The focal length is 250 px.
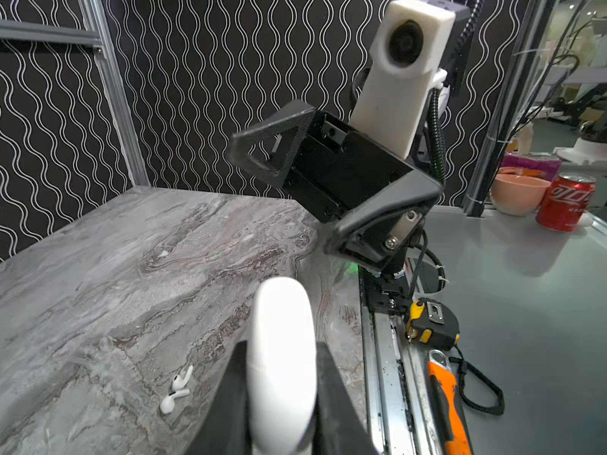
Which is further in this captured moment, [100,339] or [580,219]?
[580,219]

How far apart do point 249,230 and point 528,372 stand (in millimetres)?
511

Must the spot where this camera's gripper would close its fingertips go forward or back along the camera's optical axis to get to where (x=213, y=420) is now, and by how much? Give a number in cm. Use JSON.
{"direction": "back", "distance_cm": 3.5}

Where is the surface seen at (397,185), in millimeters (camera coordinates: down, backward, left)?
(-23, -148, -53)

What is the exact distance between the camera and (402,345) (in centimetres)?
37.4

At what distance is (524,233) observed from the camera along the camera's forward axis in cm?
61.8

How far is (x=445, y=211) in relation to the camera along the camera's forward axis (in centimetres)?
70.4

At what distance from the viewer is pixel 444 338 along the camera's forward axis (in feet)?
1.154

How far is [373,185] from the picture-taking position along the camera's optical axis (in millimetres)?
181

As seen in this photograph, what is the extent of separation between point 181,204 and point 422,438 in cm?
68.9

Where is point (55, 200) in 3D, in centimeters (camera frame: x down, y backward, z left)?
(-6.4, -60.0, 63.2)

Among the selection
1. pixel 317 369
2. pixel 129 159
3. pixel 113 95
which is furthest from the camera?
pixel 129 159

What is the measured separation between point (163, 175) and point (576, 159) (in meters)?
1.425

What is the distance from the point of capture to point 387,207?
135 millimetres

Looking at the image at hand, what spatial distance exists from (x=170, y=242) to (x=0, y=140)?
40.2cm

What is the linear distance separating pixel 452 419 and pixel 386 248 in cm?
23.4

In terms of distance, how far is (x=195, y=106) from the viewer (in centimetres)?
70.6

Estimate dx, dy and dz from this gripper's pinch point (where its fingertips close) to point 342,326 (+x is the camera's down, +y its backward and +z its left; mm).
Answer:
(93, -301, -64)

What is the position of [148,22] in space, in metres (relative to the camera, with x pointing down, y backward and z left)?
(-0.509, -0.619, 0.412)

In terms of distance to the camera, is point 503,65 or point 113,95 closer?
point 503,65

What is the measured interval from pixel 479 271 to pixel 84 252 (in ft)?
2.622

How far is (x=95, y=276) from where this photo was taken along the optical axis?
460 millimetres

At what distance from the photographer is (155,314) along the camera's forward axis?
15.59 inches

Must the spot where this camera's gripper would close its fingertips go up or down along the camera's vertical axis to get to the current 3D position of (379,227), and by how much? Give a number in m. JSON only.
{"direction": "up", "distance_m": 0.046}

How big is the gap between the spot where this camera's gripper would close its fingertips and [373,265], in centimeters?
9.7

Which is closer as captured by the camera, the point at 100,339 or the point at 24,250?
the point at 100,339

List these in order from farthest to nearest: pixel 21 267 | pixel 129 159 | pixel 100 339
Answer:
pixel 129 159
pixel 21 267
pixel 100 339
